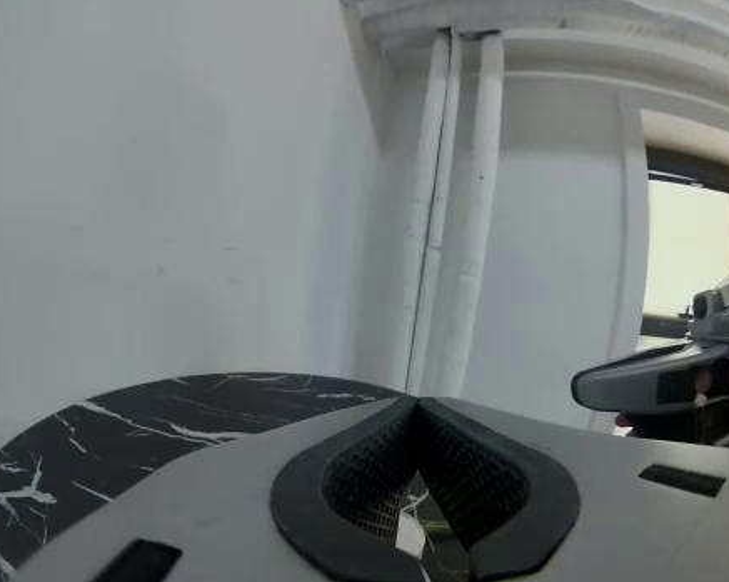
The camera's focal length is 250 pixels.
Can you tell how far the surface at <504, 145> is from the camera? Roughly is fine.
I'd say 31 inches.
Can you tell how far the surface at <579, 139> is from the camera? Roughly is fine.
I'd say 25 inches.
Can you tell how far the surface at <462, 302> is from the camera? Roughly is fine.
I'd say 28 inches.
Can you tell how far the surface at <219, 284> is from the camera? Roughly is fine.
I'd say 22 inches.
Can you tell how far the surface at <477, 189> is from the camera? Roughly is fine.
I'd say 26 inches.
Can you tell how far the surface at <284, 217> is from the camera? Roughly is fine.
I'd say 27 inches.
